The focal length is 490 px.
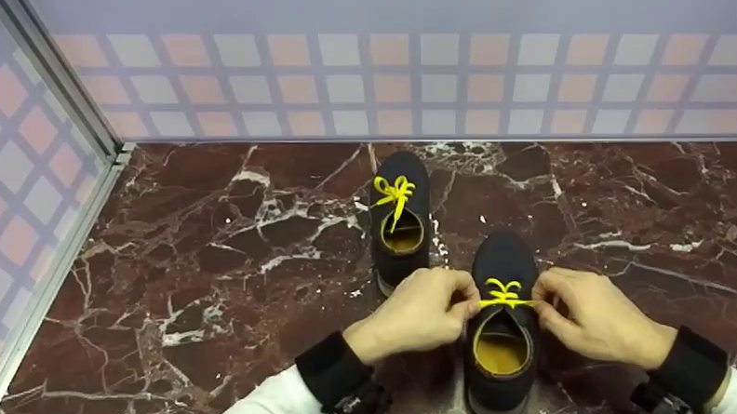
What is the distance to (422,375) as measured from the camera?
0.581 metres

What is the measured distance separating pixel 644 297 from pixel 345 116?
57.1 centimetres

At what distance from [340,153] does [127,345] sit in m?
0.424

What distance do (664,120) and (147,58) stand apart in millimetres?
869

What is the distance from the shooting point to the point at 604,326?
18.28 inches

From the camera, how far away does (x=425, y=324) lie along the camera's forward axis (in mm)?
478

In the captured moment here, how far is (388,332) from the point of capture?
47.3cm

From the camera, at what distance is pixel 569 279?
1.681 feet

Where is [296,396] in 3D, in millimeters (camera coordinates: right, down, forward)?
(-66, 176, 455)

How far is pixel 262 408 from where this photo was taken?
0.449 metres

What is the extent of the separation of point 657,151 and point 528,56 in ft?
0.943

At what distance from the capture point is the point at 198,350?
643 millimetres

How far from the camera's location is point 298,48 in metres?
0.804

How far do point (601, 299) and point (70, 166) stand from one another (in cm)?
84.3

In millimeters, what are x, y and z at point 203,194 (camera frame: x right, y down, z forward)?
(-255, -16, 823)

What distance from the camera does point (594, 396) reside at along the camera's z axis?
541 millimetres

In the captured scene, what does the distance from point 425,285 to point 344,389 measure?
0.436 ft

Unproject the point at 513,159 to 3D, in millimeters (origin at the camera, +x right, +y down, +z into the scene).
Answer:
(249, -82, 819)
